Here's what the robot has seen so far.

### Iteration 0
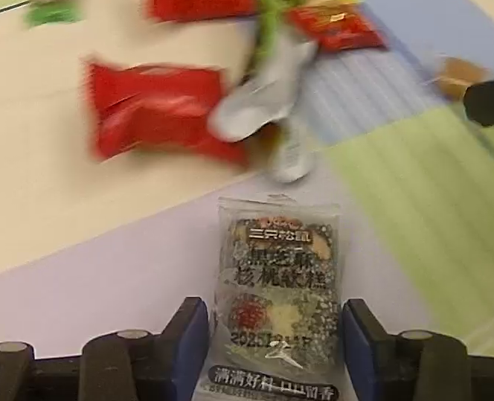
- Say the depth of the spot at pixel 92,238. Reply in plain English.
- Around 203 mm.
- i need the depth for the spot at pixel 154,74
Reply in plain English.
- About 213 mm from the camera.
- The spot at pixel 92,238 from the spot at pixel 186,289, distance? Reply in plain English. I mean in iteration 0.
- Straight line: 42 mm.

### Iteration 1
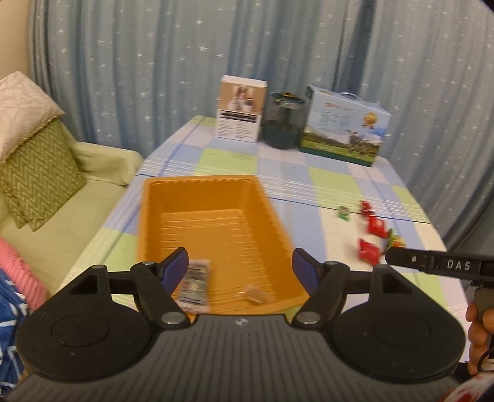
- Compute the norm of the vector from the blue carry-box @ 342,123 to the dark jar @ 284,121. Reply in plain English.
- About 188 mm, straight-line.
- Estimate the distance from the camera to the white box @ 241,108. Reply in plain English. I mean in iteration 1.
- I'd estimate 657 mm.

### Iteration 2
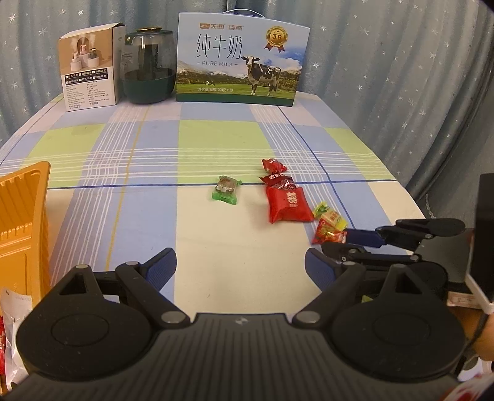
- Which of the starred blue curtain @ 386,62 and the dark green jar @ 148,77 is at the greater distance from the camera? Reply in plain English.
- It would be the starred blue curtain.
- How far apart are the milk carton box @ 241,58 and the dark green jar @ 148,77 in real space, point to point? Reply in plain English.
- approx 197 mm

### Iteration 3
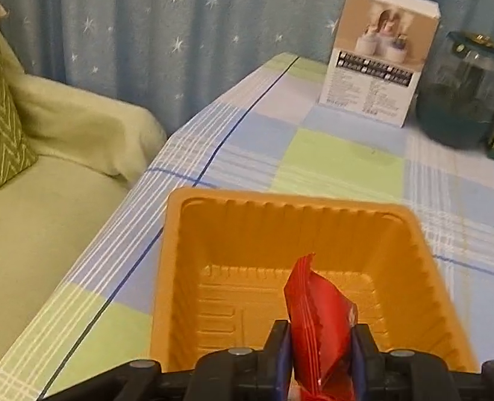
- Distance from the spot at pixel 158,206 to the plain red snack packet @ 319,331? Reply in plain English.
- It comes to 338 mm.
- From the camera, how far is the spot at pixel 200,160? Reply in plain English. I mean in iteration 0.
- Roughly 227 mm from the viewpoint.
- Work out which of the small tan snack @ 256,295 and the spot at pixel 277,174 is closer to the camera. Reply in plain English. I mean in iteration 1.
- The closer one is the small tan snack @ 256,295.
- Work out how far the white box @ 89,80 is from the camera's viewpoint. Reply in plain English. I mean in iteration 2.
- Estimated at 374 mm.
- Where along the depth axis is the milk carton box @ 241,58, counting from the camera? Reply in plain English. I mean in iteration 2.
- Roughly 422 mm.
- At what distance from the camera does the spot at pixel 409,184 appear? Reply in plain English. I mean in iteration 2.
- Somewhere near 1093 mm.
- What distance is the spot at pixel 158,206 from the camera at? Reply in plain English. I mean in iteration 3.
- Somewhere near 449 mm.
